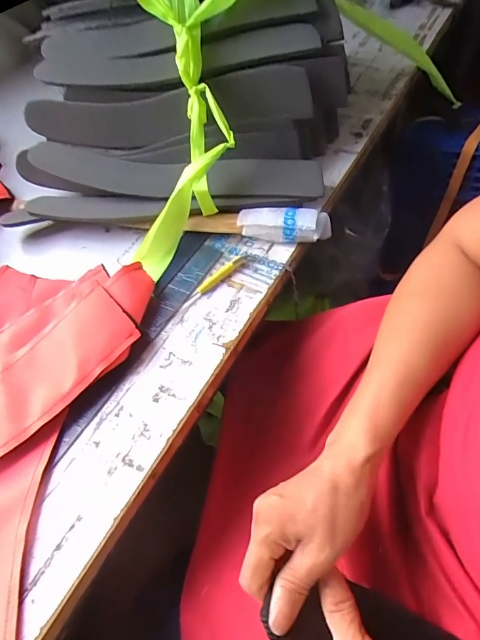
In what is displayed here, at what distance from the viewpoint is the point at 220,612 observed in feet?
1.188

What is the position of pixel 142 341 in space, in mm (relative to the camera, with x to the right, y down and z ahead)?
(-114, 26, 455)

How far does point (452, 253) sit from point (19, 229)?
583 mm

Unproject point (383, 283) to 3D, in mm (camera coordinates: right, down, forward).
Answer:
(354, -88, 934)

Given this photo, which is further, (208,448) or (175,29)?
(208,448)

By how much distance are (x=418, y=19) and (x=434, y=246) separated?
896mm

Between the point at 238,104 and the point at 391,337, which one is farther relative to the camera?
the point at 238,104

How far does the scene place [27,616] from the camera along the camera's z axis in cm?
31.3

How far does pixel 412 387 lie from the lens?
302mm

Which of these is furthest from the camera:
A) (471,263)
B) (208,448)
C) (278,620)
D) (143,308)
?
(208,448)

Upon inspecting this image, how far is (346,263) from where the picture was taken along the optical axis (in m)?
0.877

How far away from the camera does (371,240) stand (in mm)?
834

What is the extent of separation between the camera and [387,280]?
950 mm

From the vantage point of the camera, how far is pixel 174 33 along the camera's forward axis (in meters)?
0.563

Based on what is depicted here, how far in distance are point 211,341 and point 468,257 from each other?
10.69 inches

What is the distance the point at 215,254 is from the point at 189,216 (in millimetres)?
65

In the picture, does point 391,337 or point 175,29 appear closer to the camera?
point 391,337

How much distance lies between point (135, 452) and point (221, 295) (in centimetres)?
20.6

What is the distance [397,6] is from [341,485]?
3.694ft

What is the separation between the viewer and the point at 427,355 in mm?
309

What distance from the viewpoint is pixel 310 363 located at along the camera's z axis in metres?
0.458

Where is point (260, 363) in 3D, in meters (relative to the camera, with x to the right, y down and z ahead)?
(0.026, 0.055, 0.480)

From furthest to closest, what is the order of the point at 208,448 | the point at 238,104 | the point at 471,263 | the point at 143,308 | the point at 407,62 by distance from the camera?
the point at 208,448 > the point at 407,62 > the point at 238,104 > the point at 143,308 > the point at 471,263
